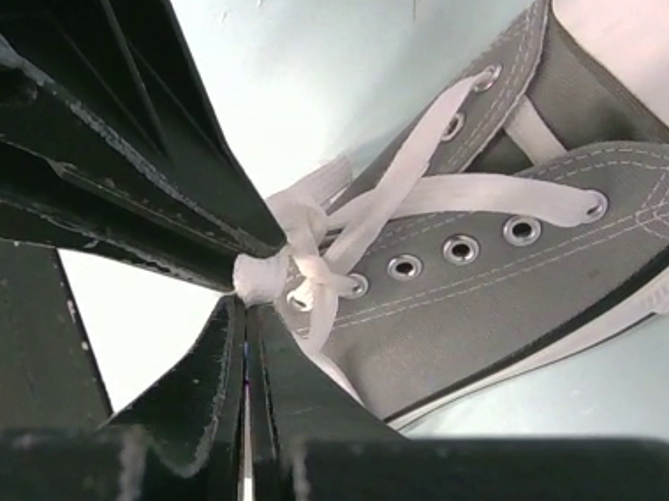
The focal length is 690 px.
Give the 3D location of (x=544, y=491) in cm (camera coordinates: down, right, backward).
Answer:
(1.2, 1.0, -3.5)

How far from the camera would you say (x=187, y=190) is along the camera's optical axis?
15.1 centimetres

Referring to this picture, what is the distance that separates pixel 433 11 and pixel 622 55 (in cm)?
10.2

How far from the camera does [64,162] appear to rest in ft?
0.42

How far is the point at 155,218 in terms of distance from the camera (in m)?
0.15

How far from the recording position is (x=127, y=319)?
36.9 cm

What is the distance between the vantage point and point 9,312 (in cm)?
44.2

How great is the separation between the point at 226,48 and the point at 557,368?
0.698ft

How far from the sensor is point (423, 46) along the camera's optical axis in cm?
26.6

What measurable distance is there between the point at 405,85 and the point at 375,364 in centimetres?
11.3

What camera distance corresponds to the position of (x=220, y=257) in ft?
0.56

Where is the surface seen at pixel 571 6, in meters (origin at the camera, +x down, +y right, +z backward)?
(-0.065, 0.062, -0.188)

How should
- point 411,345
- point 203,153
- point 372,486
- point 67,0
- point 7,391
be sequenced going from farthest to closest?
point 7,391 → point 411,345 → point 203,153 → point 67,0 → point 372,486

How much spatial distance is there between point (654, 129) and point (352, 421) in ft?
0.42

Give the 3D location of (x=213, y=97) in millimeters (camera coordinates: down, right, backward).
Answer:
(-77, -60, -338)

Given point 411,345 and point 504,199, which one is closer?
point 504,199

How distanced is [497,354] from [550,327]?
0.057ft

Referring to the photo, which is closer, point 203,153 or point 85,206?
point 85,206

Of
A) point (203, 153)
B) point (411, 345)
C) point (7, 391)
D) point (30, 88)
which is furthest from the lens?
point (7, 391)

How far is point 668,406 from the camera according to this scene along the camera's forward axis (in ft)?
0.69

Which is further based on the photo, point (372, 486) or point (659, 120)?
point (659, 120)

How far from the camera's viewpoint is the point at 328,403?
0.293 ft

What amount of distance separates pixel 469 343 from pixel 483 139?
2.41 inches
